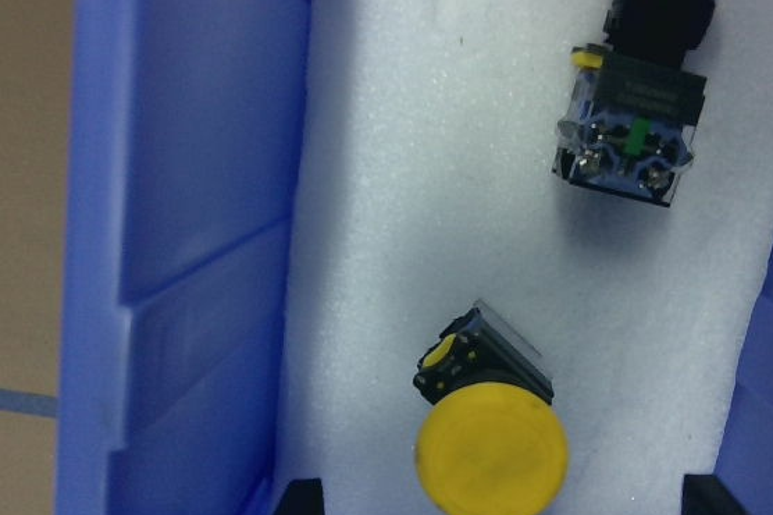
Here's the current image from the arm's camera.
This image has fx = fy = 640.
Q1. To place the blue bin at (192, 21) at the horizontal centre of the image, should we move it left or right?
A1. right

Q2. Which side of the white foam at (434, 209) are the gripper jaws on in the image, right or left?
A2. right

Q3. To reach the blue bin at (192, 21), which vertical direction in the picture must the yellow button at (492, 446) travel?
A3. up

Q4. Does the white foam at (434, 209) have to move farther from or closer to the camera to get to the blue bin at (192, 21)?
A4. closer

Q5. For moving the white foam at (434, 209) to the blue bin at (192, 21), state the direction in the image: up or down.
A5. up

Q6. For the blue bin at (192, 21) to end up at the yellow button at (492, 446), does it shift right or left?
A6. right

